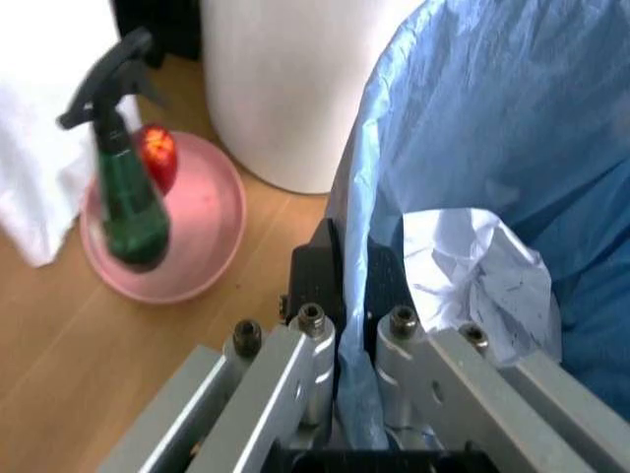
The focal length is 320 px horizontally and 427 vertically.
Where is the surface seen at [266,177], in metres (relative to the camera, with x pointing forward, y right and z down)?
(0.513, -0.077, -0.074)

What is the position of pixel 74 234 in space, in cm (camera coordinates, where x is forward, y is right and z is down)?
(40.8, -31.2, -0.4)

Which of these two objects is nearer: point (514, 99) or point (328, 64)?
point (514, 99)

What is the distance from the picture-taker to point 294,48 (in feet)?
1.201

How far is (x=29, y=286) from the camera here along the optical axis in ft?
1.230

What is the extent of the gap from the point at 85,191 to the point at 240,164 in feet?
0.712

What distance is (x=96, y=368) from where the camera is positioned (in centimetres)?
36.3

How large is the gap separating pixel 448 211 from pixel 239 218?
309 mm

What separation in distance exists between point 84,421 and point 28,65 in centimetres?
27.6

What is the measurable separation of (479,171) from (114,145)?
316mm

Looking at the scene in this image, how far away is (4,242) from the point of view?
1.264ft

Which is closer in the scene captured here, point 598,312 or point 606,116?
point 606,116

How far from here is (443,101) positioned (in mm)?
174

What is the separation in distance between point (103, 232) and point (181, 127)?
198mm

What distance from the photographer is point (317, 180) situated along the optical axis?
1.657 feet

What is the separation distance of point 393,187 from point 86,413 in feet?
1.230

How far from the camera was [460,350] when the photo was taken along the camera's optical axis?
7.5 cm

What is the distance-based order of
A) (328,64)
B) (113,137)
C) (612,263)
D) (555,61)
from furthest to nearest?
(328,64), (113,137), (612,263), (555,61)

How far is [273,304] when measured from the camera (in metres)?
0.445

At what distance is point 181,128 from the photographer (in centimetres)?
51.7

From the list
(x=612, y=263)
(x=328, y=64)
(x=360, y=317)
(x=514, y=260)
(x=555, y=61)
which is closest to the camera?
(x=360, y=317)

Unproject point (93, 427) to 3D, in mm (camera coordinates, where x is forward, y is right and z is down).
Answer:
(343, -242, 155)

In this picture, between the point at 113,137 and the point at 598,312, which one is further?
the point at 113,137
